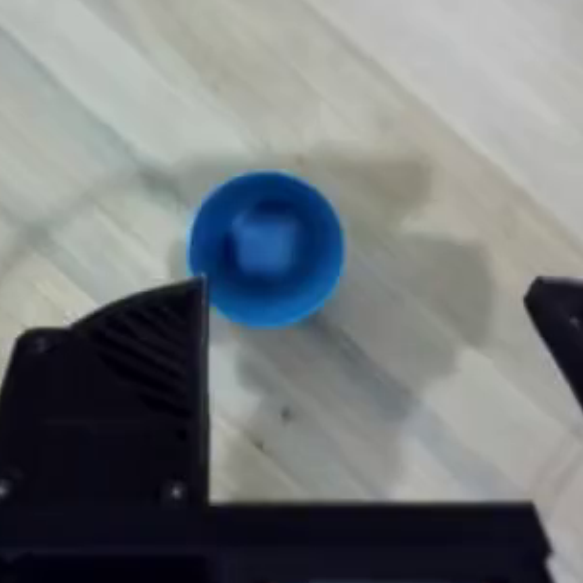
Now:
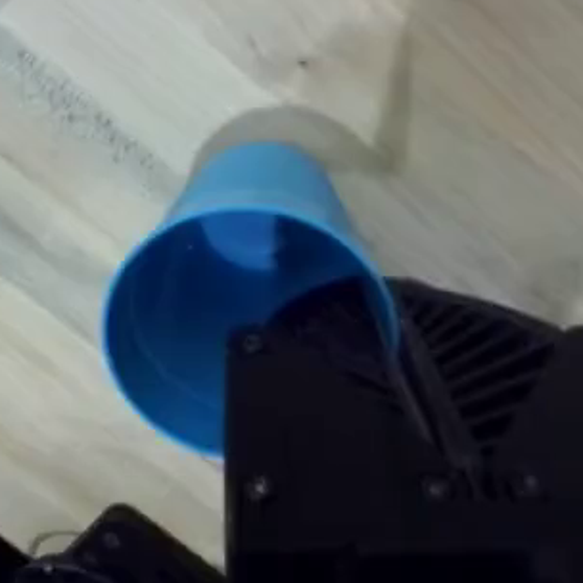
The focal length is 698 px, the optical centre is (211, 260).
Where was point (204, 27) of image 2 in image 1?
[229, 148]
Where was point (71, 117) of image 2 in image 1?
[142, 198]
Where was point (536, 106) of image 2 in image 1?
[418, 200]
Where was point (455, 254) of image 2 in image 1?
[378, 288]
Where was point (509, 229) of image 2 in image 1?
[408, 272]
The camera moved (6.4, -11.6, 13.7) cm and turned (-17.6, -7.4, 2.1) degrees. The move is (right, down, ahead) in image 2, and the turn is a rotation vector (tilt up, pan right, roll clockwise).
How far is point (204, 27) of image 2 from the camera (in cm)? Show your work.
Same point in image 1: (229, 148)
Lens distortion: small
Without the rotation = (229, 148) rotated by (17.6, 7.4, -2.1) degrees = (319, -97)
Shift in y = -97 - 27 = -124 px
Pixels from centre = -97 - 260 = -357 px
Depth = (focal length * move down - pixels from centre * move ahead) / shift = (698 * (-11.6) - (-357) * 13.7) / (-124) = (-8096.8 - (-4890.9)) / (-124) = -3205.9 / (-124) = 25.9 cm
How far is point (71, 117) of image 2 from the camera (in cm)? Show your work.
Same point in image 1: (142, 198)
Lens distortion: small
Without the rotation = (142, 198) rotated by (17.6, 7.4, -2.1) degrees = (225, -30)
Shift in x = 225 - 71 = 154 px
Pixels from centre = 225 - 211 = 14 px
Depth = (focal length * move right - pixels from centre * move ahead) / shift = (698 * 6.4 - 14 * 13.7) / 154 = (4467.2 - 191.8) / 154 = 4275.4 / 154 = 27.8 cm
